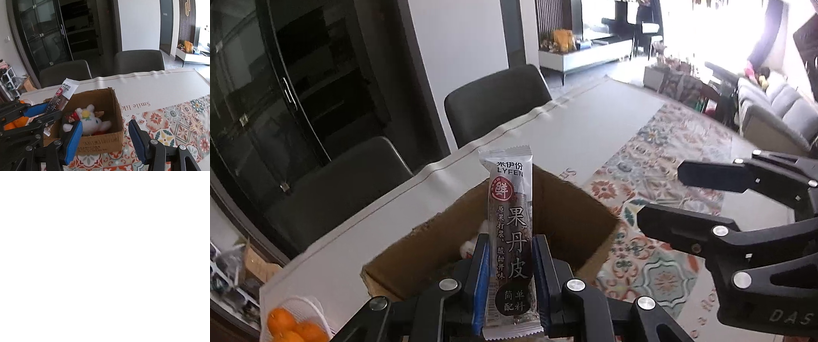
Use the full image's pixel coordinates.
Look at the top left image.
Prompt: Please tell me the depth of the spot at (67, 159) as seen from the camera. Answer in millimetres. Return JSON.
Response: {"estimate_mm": 59}

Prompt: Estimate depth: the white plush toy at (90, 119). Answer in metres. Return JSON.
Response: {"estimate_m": 0.293}

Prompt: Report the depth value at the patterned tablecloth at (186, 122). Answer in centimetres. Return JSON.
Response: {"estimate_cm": 31.2}

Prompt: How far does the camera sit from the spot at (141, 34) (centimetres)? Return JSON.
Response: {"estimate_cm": 123.1}

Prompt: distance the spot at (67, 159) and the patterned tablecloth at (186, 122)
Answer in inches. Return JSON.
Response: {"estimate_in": 18.3}

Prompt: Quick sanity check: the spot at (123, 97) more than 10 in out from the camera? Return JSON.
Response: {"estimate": true}

